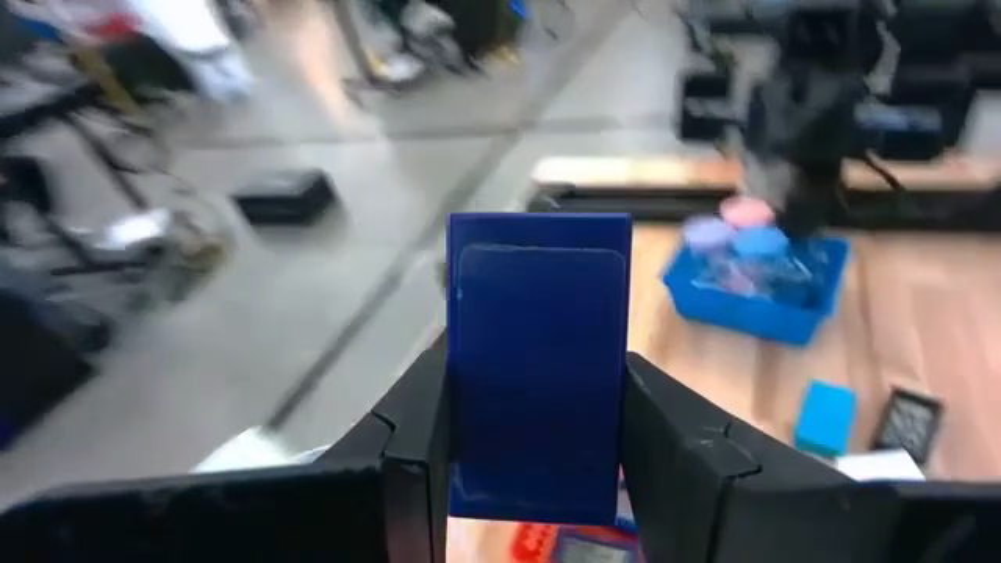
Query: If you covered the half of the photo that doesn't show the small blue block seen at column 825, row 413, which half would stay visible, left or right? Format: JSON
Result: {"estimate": "right"}
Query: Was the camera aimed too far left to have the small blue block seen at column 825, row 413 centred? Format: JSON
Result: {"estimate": "yes"}
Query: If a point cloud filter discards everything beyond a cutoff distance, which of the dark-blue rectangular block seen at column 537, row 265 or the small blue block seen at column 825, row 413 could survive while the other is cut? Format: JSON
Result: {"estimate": "the dark-blue rectangular block"}
